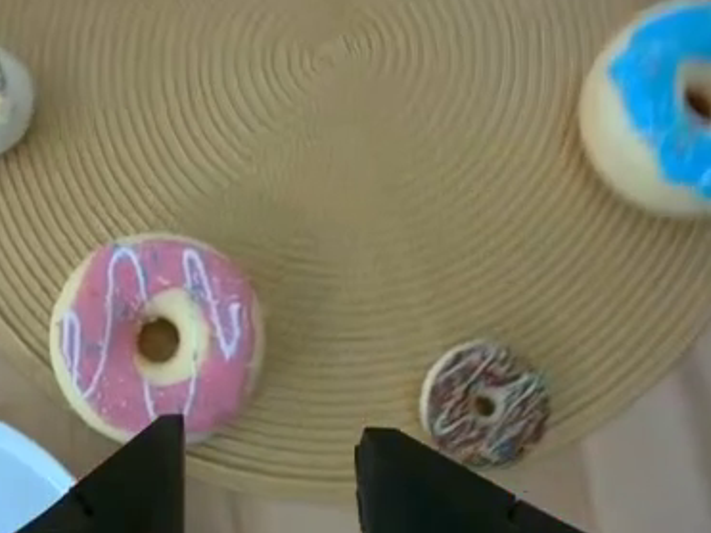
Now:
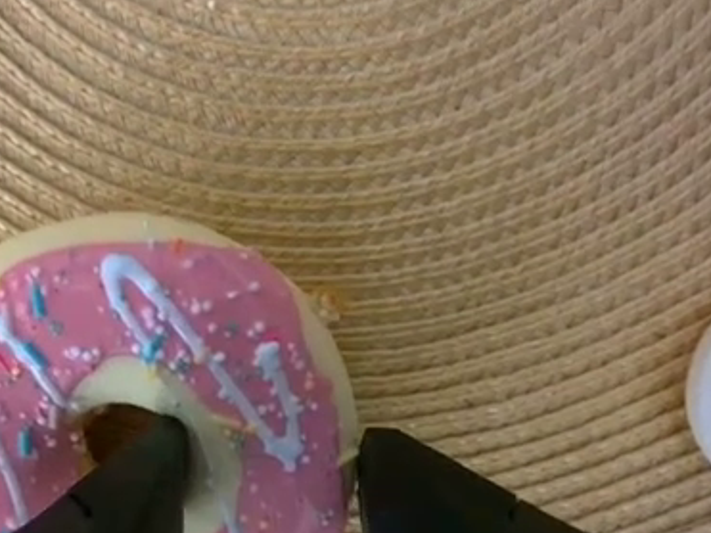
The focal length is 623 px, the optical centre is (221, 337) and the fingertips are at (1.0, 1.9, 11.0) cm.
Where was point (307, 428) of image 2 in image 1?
[240, 344]
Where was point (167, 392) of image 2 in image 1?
[190, 308]
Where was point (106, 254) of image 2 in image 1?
[188, 247]
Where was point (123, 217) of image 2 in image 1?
[197, 239]
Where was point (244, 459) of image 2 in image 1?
[210, 348]
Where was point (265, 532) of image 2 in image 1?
[207, 384]
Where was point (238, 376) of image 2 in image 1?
[220, 312]
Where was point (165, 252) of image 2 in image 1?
[210, 255]
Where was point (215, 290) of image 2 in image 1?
[224, 276]
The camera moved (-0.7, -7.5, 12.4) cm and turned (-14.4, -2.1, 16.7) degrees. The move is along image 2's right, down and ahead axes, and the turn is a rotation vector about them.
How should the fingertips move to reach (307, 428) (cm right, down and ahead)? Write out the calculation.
Same point in image 1: (240, 344)
Lens distortion: small
Without the rotation = (240, 344) rotated by (14.4, 2.1, -16.7) degrees = (242, 177)
Disparity in y = 177 - 428 = -251 px
Pixels from centre = 177 - 337 = -160 px
Depth = (focal length · move down - pixels from centre · move ahead) / disparity = (623 · (-7.5) - (-160) · 12.4) / (-251) = (-4672.5 - (-1984)) / (-251) = -2688.5 / (-251) = 10.7 cm
Right of the camera = (x - centre x) · depth / focal length = (307 - 221) · 10.7 / 623 = 1.5 cm
Down from the camera = (y - centre y) · depth / focal length = (428 - 337) · 10.7 / 623 = 1.6 cm
Offset = (right, down, depth) - fingertips = (1.5, 1.6, 10.7) - (1.0, 1.9, 11.0) = (0.5, -0.3, -0.3) cm
Is that point where the fingertips would close? yes
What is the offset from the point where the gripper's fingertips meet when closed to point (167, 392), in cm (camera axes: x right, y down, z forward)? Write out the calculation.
Same point in image 1: (190, 308)
Lens distortion: small
Without the rotation = (190, 308) rotated by (14.4, 2.1, -16.7) degrees = (181, 156)
Disparity in y = 156 - 392 = -236 px
Pixels from centre = 156 - 337 = -181 px
Depth = (focal length · move down - pixels from centre · move ahead) / disparity = (623 · (-7.5) - (-181) · 12.4) / (-236) = (-4672.5 - (-2244.4)) / (-236) = -2428.1 / (-236) = 10.3 cm
Right of the camera = (x - centre x) · depth / focal length = (167 - 221) · 10.3 / 623 = -0.9 cm
Down from the camera = (y - centre y) · depth / focal length = (392 - 337) · 10.3 / 623 = 0.9 cm
Offset = (right, down, depth) - fingertips = (-0.9, 0.9, 10.3) - (1.0, 1.9, 11.0) = (-1.9, -1.0, -0.7) cm
Is that point where the fingertips would close? maybe
